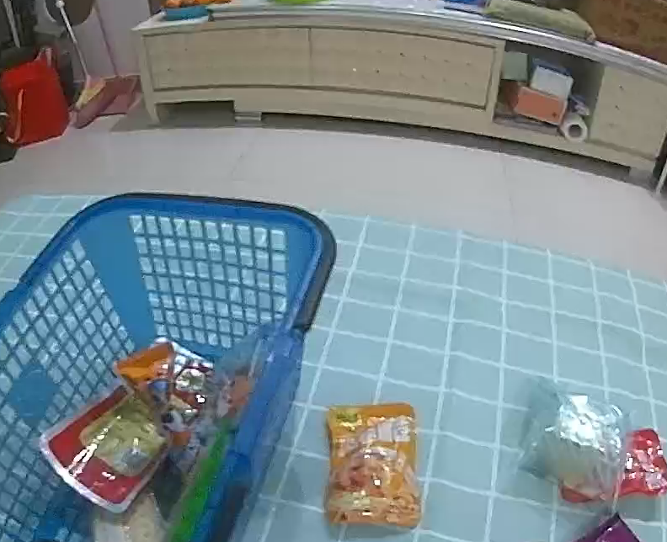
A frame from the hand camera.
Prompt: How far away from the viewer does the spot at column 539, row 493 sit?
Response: 30.1 cm

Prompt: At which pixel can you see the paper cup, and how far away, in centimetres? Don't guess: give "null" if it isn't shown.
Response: null

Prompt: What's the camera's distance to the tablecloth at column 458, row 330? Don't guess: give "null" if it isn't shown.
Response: 40.7 cm

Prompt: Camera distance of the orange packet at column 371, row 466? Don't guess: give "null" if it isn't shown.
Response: 30.7 cm

